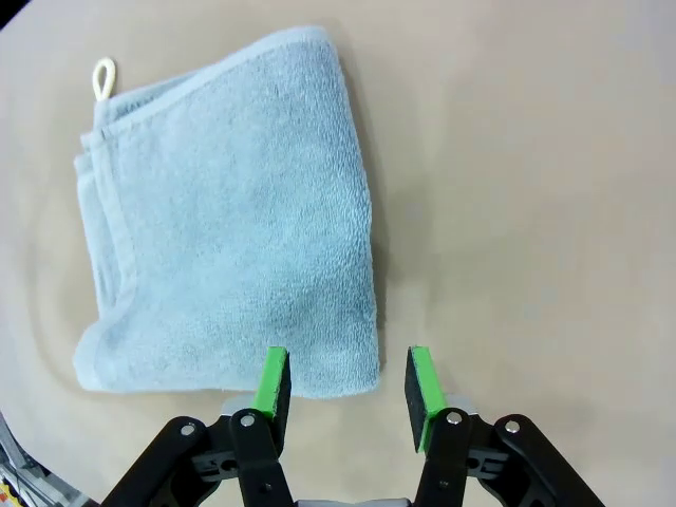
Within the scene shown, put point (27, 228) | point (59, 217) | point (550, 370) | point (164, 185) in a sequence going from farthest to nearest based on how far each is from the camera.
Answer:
point (27, 228), point (59, 217), point (164, 185), point (550, 370)

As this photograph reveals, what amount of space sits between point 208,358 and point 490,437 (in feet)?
0.450

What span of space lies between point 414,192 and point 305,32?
8.5 centimetres

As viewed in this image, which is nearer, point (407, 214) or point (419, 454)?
point (407, 214)

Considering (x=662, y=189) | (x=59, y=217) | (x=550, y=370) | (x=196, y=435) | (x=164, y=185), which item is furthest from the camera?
(x=59, y=217)

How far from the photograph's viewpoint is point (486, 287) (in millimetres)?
169

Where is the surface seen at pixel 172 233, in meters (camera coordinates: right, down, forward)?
(-0.091, -0.015, 0.194)

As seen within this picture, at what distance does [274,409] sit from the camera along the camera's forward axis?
10.9cm

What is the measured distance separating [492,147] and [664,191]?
0.295 feet

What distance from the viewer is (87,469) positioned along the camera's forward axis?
1.190 feet

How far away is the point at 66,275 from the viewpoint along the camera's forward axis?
263mm

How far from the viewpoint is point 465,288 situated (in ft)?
0.563

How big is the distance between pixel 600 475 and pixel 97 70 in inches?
16.65

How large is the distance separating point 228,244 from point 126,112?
11.6 centimetres

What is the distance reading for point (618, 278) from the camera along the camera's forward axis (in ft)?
0.482

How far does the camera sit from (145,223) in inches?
7.85

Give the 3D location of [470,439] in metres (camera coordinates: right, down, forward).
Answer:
(0.034, 0.047, 0.089)

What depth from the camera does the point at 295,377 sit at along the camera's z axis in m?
0.182

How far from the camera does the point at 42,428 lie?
0.386 metres

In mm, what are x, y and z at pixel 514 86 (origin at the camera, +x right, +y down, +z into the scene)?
(76, -76, 142)

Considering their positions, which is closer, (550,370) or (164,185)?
(550,370)

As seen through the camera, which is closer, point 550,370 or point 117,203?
point 550,370

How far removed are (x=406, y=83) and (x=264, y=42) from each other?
0.065 meters
